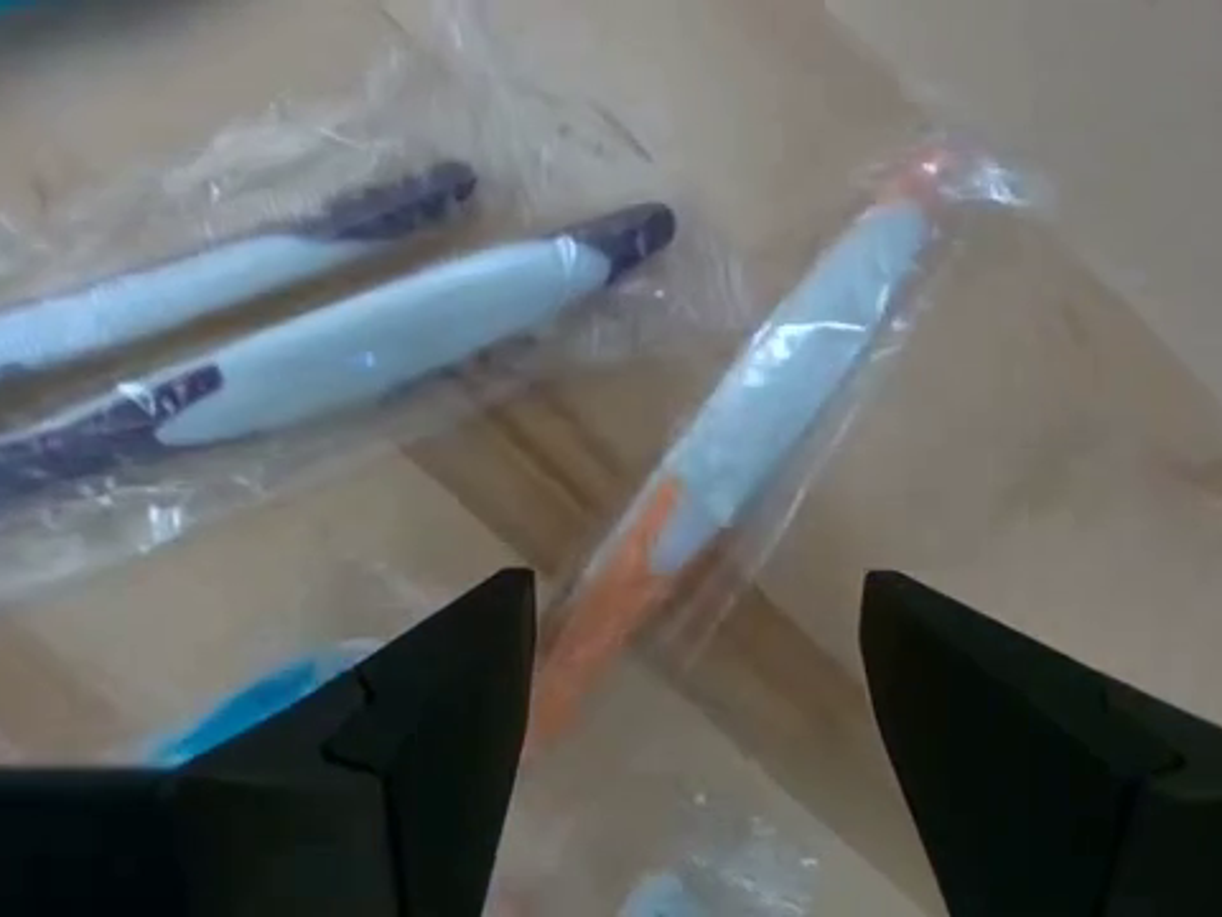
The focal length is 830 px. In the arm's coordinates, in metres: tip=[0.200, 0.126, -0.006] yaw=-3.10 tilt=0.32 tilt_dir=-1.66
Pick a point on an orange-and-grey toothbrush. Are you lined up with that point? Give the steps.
Orange-and-grey toothbrush: pixel (754, 472)
Going straight down, the gripper lands at: (694, 589)
Offset right in the picture ~ 0.009 m
Offset up in the picture ~ 0.017 m
Picture right, in the arm's axes = (cos(yaw), sin(yaw)) = (cos(-3.10), sin(-3.10)) = (-0.999, -0.042)
Picture up, in the arm's axes = (-sin(yaw), cos(yaw)) = (0.042, -0.999)
Move = offset right * picture right + offset up * picture up = 0.009 * (-0.999, -0.042) + 0.017 * (0.042, -0.999) = (-0.008, -0.017) m
Target = tip + move = (0.200, 0.126) + (-0.008, -0.017) = (0.192, 0.109) m
Distance to move = sqrt((-0.008)**2 + (-0.017)**2) = 0.019 m
Lined up (within 0.02 m)? 0.019 < 0.02, so yes
